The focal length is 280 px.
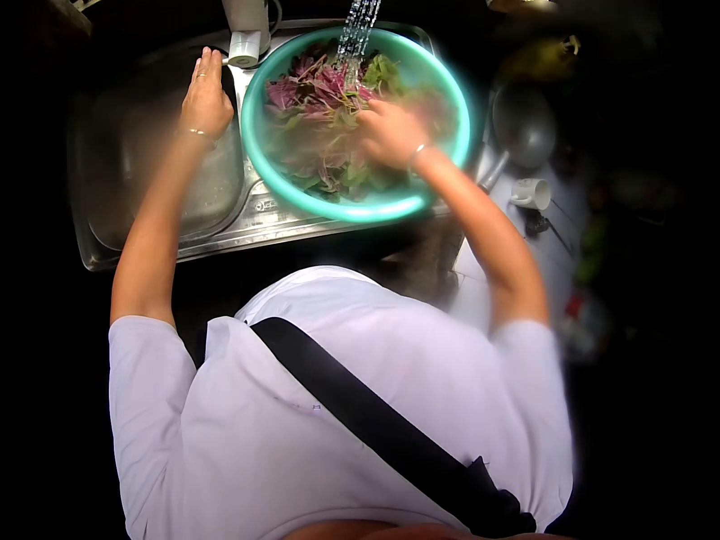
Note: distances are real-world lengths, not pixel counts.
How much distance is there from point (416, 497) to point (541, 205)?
63.4cm

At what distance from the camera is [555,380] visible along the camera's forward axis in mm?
185

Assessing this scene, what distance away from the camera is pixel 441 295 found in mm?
612

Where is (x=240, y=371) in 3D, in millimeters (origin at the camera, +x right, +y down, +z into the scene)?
(-82, 71, 171)

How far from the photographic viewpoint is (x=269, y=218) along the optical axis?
1.385 feet

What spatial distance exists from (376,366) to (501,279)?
201mm

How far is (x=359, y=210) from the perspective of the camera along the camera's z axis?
380mm

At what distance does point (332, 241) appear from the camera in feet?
4.38

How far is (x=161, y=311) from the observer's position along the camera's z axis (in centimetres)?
23.6

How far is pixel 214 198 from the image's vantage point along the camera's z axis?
0.53 metres

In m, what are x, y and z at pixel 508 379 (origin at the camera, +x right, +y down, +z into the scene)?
(0.119, 0.086, 0.183)

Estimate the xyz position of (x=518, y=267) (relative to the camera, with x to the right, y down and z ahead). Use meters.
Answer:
(0.189, -0.003, 0.292)

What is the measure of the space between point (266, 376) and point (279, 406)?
2.9 cm

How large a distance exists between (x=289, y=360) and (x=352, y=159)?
0.33m

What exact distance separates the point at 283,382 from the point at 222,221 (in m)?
0.34

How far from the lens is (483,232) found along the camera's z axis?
30.7 cm

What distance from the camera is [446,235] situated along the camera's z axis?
2.073ft
